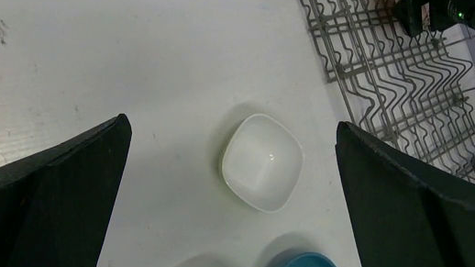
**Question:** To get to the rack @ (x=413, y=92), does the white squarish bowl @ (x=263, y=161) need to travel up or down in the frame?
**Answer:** Up.

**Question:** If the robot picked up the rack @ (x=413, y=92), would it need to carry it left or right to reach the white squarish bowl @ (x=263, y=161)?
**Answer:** Left.

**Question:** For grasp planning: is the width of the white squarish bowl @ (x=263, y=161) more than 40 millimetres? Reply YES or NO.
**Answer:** YES.

